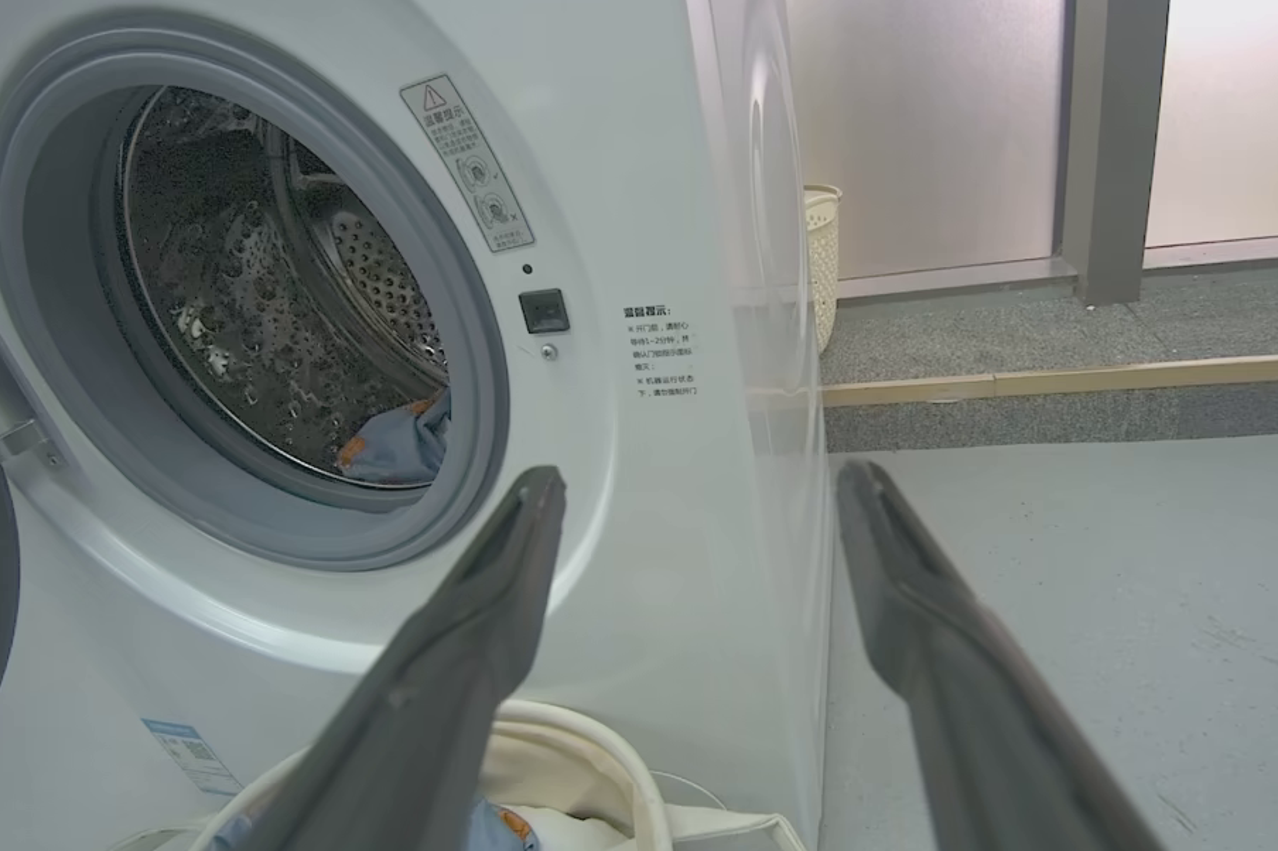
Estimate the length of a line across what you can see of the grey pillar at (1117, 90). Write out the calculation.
Physical size ≈ 13.1 cm
Edge pixels: (1067, 87), (1160, 94)
Size in the image = √((1160 - 1067)² + (94 - 87)²) = 93 px
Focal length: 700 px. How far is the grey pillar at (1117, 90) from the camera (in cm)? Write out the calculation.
Distance from the camera = focal length · physical size / size in the image = 700 · 13.1 / 93 = 98.6 cm
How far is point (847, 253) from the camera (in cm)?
127.7
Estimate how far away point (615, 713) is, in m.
0.456
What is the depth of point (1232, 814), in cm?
51.5
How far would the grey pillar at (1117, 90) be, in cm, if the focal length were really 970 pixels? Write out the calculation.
Distance from the camera = focal length · physical size / size in the image = 970 · 13.1 / 93 = 136.6 cm
